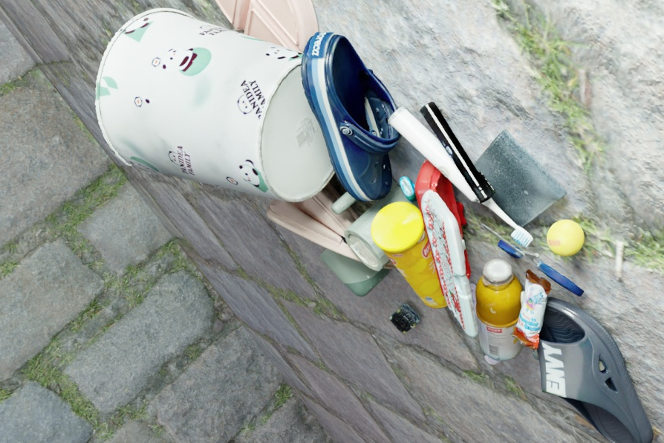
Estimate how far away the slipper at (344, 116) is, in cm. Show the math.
Opposite edges: (322, 32), (385, 196)
Real size parallel to the image plane ≈ 21.9 cm
Apparent size = √((385 - 322)² + (196 - 32)²) = 176 px
Focal length ≈ 680 px
Depth = focal length · real size / apparent size = 680 · 21.9 / 176 = 84.6 cm
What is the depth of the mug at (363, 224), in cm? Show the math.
Opposite edges: (406, 178), (369, 268)
Real size parallel to the image plane ≈ 14.2 cm
Apparent size = √((406 - 369)² + (268 - 178)²) = 97 px
Depth = focal length · real size / apparent size = 680 · 14.2 / 97 = 99.5 cm
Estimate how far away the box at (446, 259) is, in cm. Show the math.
Opposite edges: (428, 161), (476, 336)
Real size parallel to the image plane ≈ 22.9 cm
Apparent size = √((476 - 428)² + (336 - 161)²) = 181 px
Depth = focal length · real size / apparent size = 680 · 22.9 / 181 = 86.0 cm
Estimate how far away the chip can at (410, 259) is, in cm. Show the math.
Opposite edges: (397, 201), (427, 306)
Real size parallel to the image plane ≈ 15.4 cm
Apparent size = √((427 - 397)² + (306 - 201)²) = 109 px
Depth = focal length · real size / apparent size = 680 · 15.4 / 109 = 96.1 cm
